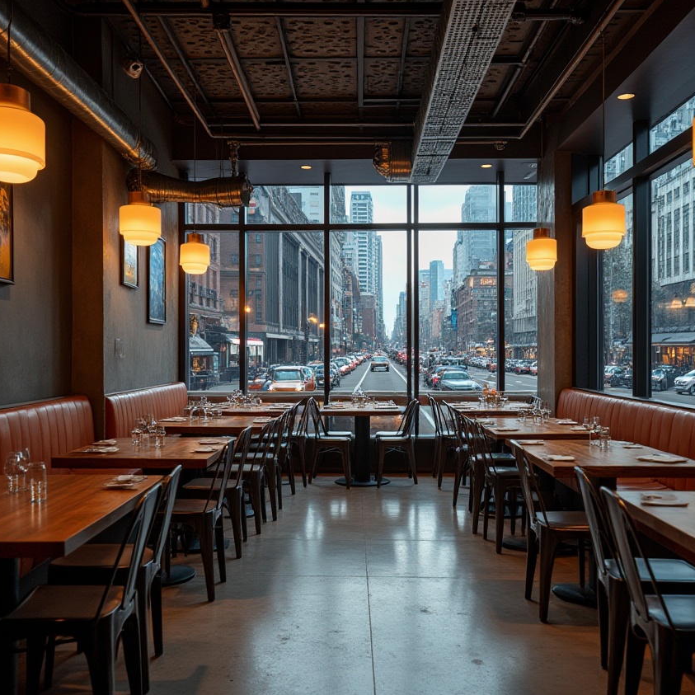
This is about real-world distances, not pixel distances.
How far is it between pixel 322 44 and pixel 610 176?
12.2ft

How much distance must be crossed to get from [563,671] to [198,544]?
3.14 meters

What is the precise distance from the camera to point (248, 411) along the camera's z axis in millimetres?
7508

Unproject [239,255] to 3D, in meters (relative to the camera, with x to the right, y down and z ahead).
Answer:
(-1.47, -1.26, 9.10)

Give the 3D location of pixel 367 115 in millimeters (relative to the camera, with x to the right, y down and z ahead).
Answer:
(250, -2900, 8237)

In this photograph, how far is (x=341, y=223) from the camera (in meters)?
9.06

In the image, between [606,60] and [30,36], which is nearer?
[30,36]

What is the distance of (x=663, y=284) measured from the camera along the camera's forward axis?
6.32 meters

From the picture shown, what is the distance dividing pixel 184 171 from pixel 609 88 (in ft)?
18.1

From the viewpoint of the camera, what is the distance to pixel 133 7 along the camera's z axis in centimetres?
503

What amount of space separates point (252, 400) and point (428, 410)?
2526 mm

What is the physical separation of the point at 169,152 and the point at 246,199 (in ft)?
4.99

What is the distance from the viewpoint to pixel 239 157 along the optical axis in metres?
8.61

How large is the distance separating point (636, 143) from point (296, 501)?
16.8 ft

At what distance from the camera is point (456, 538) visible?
538cm

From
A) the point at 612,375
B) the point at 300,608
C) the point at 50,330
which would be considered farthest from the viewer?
the point at 612,375

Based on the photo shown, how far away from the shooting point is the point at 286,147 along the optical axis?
852cm

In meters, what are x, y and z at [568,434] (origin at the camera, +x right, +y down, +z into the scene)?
(1.79, 0.71, 5.30)

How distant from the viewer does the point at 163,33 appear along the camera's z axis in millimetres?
6135

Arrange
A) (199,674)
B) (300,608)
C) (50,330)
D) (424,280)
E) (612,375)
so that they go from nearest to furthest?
(199,674) < (300,608) < (50,330) < (612,375) < (424,280)

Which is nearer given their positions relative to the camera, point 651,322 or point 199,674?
point 199,674

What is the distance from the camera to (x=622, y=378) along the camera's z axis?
23.5 feet

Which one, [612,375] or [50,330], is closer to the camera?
[50,330]
